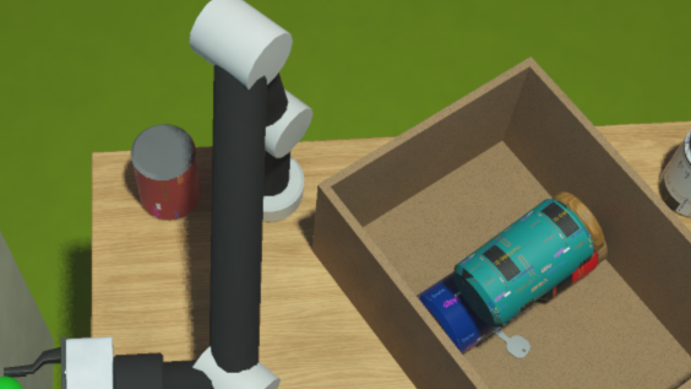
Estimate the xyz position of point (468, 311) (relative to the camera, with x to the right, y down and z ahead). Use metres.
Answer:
(0.136, 0.129, 1.234)

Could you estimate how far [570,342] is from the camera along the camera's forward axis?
4.301 ft

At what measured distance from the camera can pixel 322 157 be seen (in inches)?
55.52

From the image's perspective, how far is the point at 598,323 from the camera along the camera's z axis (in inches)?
52.16

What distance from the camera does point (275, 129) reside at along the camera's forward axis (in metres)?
1.19

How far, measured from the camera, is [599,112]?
2266mm

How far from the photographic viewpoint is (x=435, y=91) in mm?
2265

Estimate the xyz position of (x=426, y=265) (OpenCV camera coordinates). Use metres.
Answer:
(0.098, 0.086, 1.346)

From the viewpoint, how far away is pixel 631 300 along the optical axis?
52.83 inches

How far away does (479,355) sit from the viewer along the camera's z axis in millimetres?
1297

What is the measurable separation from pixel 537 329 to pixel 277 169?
1.178ft

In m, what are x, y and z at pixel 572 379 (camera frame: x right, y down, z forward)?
(0.263, 0.214, 1.290)

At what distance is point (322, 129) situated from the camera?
2.21 metres
